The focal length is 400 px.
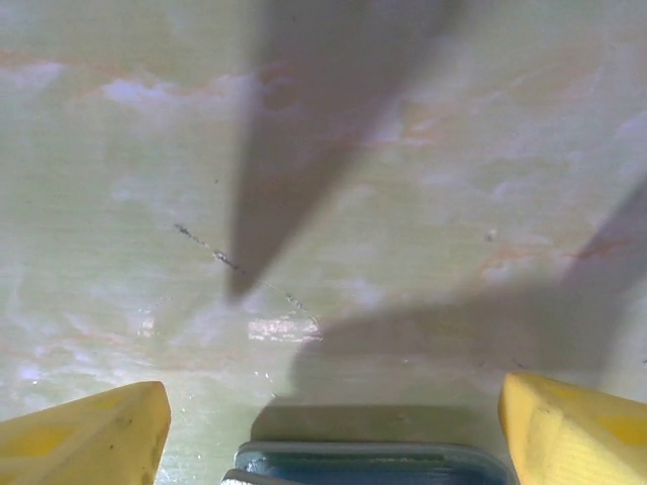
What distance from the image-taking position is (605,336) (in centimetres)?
9.9

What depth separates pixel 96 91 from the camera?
84 mm

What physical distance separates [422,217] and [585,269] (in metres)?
0.04

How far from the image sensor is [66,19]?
8.0 centimetres

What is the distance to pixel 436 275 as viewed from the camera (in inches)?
3.75

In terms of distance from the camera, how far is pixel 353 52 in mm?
80

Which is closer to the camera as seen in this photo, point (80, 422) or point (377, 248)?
point (80, 422)

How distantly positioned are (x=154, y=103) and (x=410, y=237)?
0.211 feet

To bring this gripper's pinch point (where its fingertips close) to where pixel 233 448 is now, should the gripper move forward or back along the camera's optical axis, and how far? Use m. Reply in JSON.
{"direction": "forward", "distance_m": 0.020}

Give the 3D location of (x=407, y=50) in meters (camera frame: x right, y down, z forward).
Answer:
(0.017, -0.040, 0.080)

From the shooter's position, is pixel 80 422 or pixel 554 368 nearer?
pixel 80 422

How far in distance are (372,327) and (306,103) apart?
0.184 feet

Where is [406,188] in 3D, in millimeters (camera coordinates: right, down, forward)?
(18, -12, 89)

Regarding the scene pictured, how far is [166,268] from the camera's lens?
9.6cm

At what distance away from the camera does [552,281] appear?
3.74 inches

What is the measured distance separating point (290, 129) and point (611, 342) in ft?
0.32

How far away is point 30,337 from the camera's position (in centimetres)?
10.3

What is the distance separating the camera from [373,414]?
0.11 metres

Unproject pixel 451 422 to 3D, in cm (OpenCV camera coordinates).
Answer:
(3.5, 5.0, 10.9)

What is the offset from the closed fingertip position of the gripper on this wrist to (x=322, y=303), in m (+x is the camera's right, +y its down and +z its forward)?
(-0.003, -0.021, 0.005)

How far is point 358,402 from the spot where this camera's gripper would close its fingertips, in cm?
1.7

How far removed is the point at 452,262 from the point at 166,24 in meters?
0.08

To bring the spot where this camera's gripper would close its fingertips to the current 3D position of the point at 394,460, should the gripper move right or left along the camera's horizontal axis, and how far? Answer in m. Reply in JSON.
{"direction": "right", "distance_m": 0.017}

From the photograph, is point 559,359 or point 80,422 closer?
point 80,422

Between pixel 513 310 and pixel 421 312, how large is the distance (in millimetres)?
23
